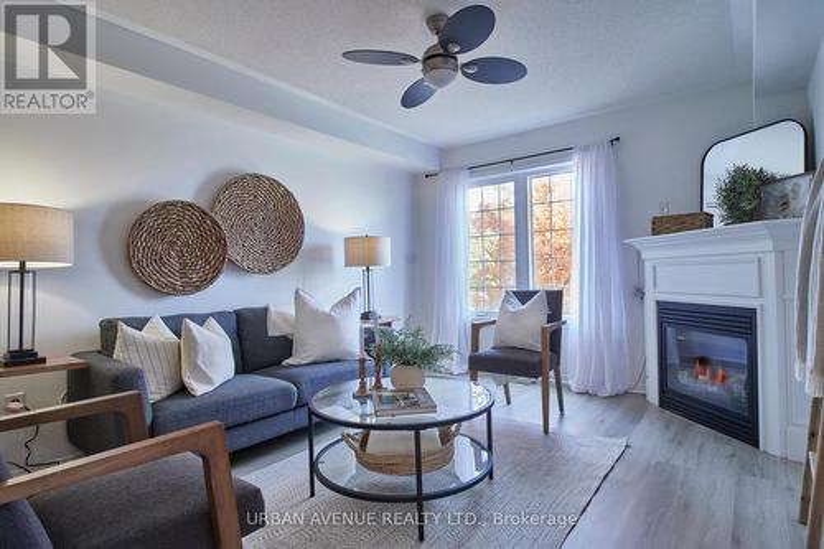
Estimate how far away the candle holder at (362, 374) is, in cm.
226.4
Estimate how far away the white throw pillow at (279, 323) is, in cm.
322.5
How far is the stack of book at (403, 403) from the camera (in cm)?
203.3
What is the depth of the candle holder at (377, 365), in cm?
230.5
